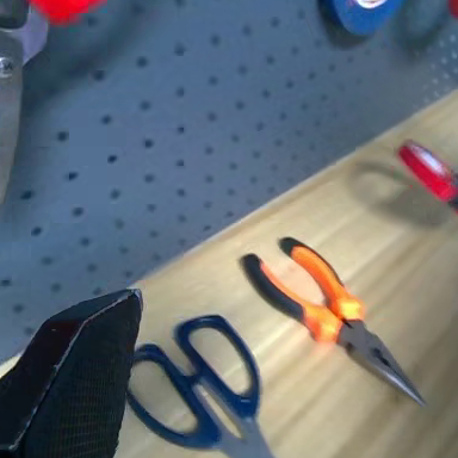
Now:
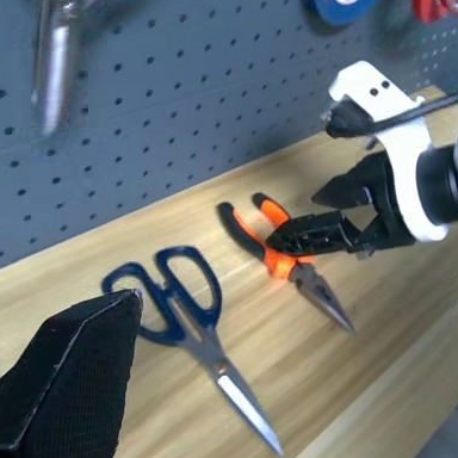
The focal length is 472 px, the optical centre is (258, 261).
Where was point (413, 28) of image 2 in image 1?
[442, 25]
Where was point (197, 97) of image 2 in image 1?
[205, 139]
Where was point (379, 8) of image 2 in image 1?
[407, 9]
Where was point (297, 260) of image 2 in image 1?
[343, 317]
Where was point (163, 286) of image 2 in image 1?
[187, 371]
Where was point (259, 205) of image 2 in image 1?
[289, 252]
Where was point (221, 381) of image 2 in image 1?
out of view
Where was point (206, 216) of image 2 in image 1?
[230, 273]
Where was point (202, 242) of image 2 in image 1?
[228, 307]
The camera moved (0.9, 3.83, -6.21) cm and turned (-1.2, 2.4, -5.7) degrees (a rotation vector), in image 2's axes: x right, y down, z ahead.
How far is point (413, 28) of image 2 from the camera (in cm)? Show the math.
In image 1: (442, 25)
Lens distortion: small
Corrected for the turn = (442, 25) rotated by (1.2, -2.4, 5.7) degrees = (444, 35)
Disparity in x = 444 - 413 = 31 px
Pixels from centre = 444 - 258 = 186 px
Depth = (focal length * move right - pixels from centre * move ahead) / disparity = (472 * 0.9 - 186 * (-6.21)) / 31 = (424.8 - (-1155.06)) / 31 = 1579.86 / 31 = 51.0 cm
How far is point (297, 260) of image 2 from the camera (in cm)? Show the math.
In image 1: (343, 317)
Lens distortion: small
Corrected for the turn = (343, 317) rotated by (1.2, -2.4, 5.7) degrees = (317, 314)
Disparity in y = 314 - 260 = 54 px
Pixels from centre = 314 - 261 = 53 px
Depth = (focal length * move down - pixels from centre * move ahead) / disparity = (472 * 3.83 - 53 * (-6.21)) / 54 = (1807.76 - (-329.13)) / 54 = 2136.89 / 54 = 39.6 cm
